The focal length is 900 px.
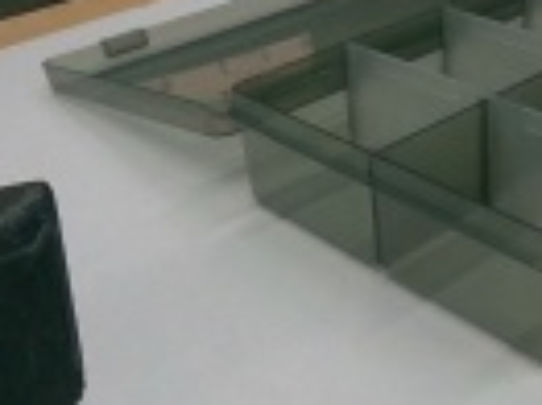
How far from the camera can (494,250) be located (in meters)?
0.208

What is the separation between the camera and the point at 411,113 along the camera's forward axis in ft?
0.959

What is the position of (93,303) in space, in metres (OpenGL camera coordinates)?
(-0.049, -0.029, -0.271)

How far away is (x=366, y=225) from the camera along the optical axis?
26.2cm

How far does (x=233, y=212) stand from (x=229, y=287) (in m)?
0.042

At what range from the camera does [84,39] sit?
462 millimetres

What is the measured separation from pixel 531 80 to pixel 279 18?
18.8cm

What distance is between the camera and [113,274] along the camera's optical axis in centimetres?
28.2

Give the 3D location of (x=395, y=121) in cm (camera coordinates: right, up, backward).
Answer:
(4.2, 2.7, -30.0)

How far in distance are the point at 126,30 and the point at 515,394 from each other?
0.312 meters

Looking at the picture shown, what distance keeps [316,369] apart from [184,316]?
0.046 metres

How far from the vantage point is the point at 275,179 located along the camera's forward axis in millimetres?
292

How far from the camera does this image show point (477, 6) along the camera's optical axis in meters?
0.339

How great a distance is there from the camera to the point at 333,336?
24.3 cm

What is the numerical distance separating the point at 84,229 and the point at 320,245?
79 mm

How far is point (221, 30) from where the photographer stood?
1.422 feet

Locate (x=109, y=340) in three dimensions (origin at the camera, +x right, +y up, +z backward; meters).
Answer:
(-0.042, -0.038, -0.254)

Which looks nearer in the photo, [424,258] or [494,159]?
[424,258]

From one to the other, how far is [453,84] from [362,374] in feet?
0.320
